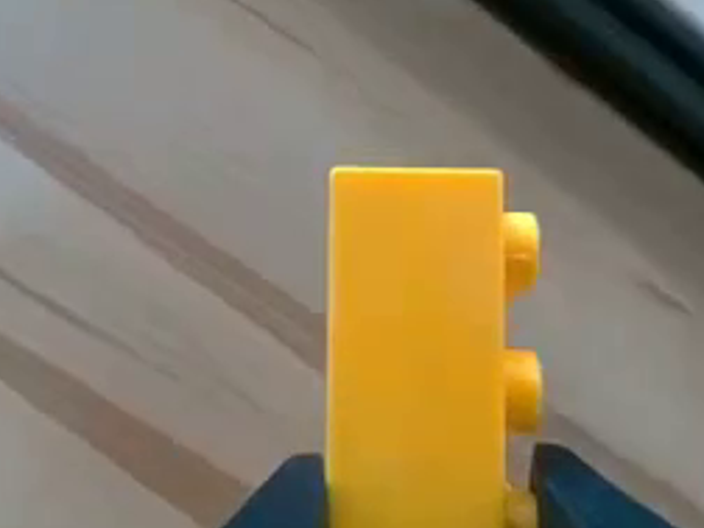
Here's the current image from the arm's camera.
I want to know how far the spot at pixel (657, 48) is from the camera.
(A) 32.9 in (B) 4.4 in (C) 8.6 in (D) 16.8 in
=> (C) 8.6 in
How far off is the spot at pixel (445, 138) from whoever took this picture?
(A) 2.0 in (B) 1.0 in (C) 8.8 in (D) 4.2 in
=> (C) 8.8 in
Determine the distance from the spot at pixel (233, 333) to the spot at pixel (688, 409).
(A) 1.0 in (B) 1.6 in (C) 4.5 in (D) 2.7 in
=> (C) 4.5 in
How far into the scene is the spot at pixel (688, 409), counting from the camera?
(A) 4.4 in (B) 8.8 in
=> (B) 8.8 in
